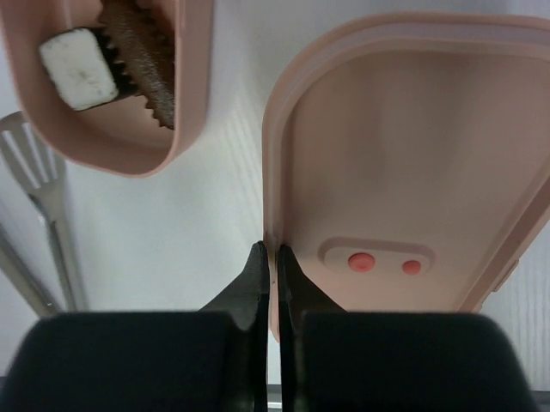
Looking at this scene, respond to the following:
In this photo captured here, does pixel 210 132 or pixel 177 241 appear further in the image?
pixel 177 241

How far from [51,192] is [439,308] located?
27.1cm

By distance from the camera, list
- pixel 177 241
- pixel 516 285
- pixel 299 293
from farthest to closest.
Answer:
pixel 177 241
pixel 516 285
pixel 299 293

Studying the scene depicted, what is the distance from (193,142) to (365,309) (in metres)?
0.141

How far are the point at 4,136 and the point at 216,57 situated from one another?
0.479 ft

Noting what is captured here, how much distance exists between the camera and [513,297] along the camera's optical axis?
0.732 ft

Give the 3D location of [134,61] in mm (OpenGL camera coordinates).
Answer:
(-78, 80, -180)

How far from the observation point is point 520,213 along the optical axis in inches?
4.86

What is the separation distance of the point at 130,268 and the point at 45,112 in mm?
147

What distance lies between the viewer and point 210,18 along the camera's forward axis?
186 millimetres

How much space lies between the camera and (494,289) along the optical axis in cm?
14.9

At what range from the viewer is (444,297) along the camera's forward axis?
15.7 centimetres

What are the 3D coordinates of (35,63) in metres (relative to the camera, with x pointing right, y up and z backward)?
(-0.140, 0.084, -0.191)

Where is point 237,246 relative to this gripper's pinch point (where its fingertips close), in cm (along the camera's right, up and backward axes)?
(-2.9, -0.9, -10.8)

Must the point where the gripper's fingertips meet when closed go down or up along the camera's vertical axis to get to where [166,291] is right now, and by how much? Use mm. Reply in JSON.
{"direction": "down", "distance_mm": 54}

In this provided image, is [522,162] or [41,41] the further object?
[41,41]

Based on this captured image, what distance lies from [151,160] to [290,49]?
106 mm

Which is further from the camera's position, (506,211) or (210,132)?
(210,132)

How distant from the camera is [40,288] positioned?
0.333m

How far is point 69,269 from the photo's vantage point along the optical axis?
1.015 ft

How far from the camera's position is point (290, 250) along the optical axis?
5.44 inches

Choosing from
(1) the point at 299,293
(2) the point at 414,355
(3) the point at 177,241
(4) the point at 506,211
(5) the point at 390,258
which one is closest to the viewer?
(2) the point at 414,355

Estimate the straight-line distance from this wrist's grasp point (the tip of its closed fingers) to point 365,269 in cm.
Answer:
4.1

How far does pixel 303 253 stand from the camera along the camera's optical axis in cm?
14.8

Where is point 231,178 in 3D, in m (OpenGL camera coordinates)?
(-0.032, 0.021, -0.231)

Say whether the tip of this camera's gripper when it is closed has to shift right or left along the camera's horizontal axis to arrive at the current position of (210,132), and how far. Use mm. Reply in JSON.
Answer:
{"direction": "left", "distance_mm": 42}

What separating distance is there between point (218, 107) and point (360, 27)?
0.135 m
